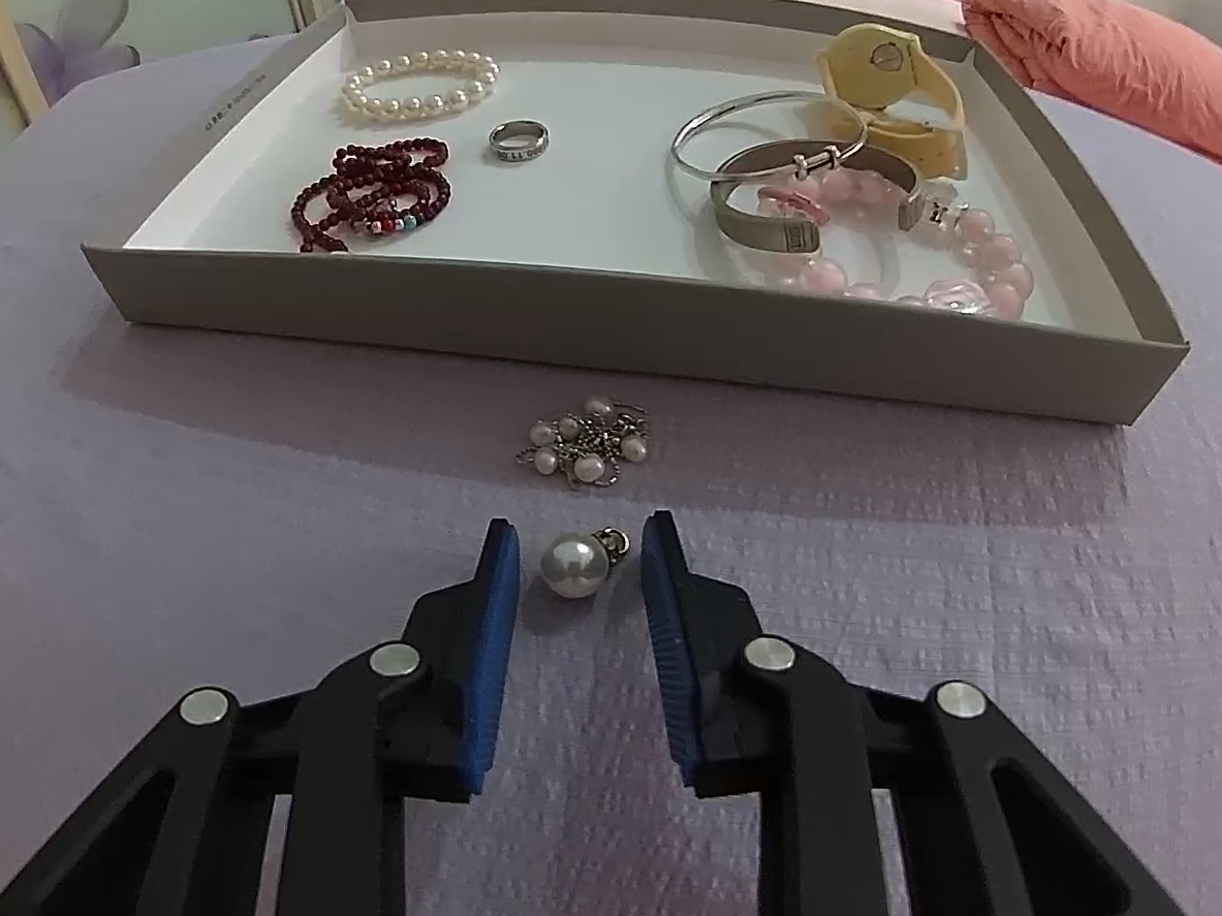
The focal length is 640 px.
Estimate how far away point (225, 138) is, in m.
0.218
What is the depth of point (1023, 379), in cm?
13.0
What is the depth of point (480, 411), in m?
0.153
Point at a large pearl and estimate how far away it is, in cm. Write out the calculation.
Pixel: (573, 566)
Opposite edges: (551, 589), (599, 541)
Span in the image = sqrt((599 - 551)^2 + (589 - 541)^2) = 68 px
Real span ≈ 1.3 cm
Depth = focal length * real span / span in the image = 640 * 1.3 / 68 = 12.2 cm
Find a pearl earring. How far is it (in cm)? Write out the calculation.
Pixel: (585, 445)
Opposite edges: (537, 471), (647, 418)
Span in the image = sqrt((647 - 537)^2 + (471 - 418)^2) = 122 px
Real span ≈ 2.8 cm
Depth = focal length * real span / span in the image = 640 * 2.8 / 122 = 14.7 cm
